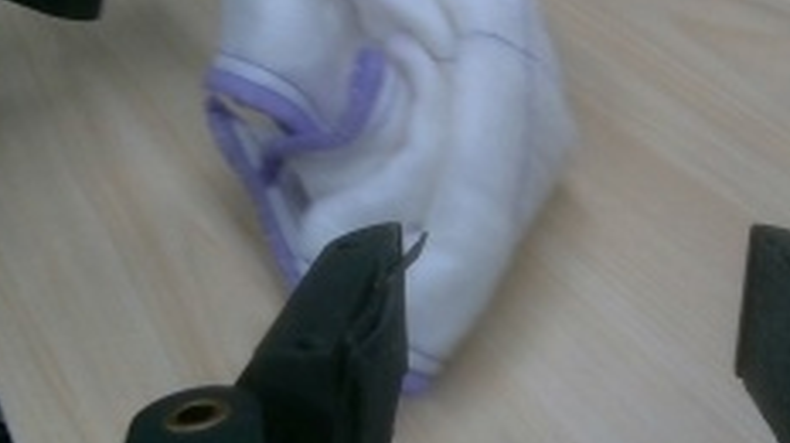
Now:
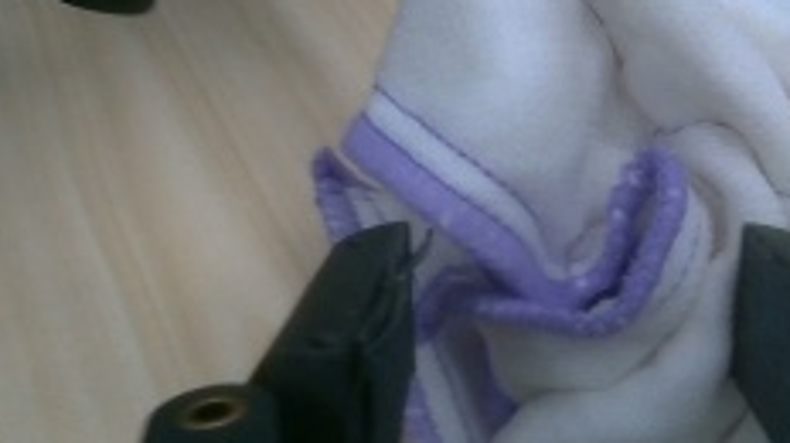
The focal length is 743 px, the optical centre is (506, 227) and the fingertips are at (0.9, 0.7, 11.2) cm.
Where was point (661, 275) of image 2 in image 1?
[372, 109]
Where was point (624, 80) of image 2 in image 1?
[358, 20]
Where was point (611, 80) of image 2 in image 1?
[349, 20]
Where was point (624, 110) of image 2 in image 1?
[360, 35]
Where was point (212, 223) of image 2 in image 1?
[158, 172]
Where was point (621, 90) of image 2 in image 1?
[357, 25]
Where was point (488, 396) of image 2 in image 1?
[301, 202]
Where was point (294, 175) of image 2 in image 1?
[201, 123]
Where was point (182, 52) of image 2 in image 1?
[133, 78]
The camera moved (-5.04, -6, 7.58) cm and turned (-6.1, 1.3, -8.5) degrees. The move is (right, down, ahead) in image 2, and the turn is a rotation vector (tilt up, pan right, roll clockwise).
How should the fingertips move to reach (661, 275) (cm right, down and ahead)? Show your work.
Same point in image 1: (372, 109)
Lens distortion: small
With the camera's turn undone = (372, 109) rotated by (6.1, -1.3, 8.5) degrees = (377, 5)
Shift in x = 377 - 661 = -284 px
Pixels from centre = 377 - 506 = -129 px
Depth = (focal length * move right - pixels from centre * move ahead) / shift = (743 * (-5.04) - (-129) * 7.58) / (-284) = (-3744.72 - (-977.82)) / (-284) = -2766.9 / (-284) = 9.7 cm
Right of the camera = (x - centre x) * depth / focal length = (661 - 506) * 9.7 / 743 = 2.0 cm
Down from the camera = (y - centre y) * depth / focal length = (275 - 227) * 9.7 / 743 = 0.6 cm
From the fingertips = (right, down, depth) - fingertips = (2.0, 0.6, 9.7) - (0.9, 0.7, 11.2) = (1.1, -0.1, -1.5) cm
Between the fingers? yes
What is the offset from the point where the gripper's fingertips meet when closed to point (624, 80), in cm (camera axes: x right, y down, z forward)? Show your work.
Same point in image 1: (358, 20)
Lens distortion: small
With the camera's turn undone = (358, 20) rotated by (6.1, -1.3, 8.5) degrees = (374, -91)
Shift in x = 374 - 624 = -250 px
Pixels from centre = 374 - 506 = -132 px
Depth = (focal length * move right - pixels from centre * move ahead) / shift = (743 * (-5.04) - (-132) * 7.58) / (-250) = (-3744.72 - (-1000.56)) / (-250) = -2744.16 / (-250) = 11.0 cm
Right of the camera = (x - centre x) * depth / focal length = (624 - 506) * 11.0 / 743 = 1.7 cm
Down from the camera = (y - centre y) * depth / focal length = (80 - 227) * 11.0 / 743 = -2.2 cm
From the fingertips = (right, down, depth) - fingertips = (1.7, -2.2, 11.0) - (0.9, 0.7, 11.2) = (0.8, -2.9, -0.2) cm
Between the fingers? no
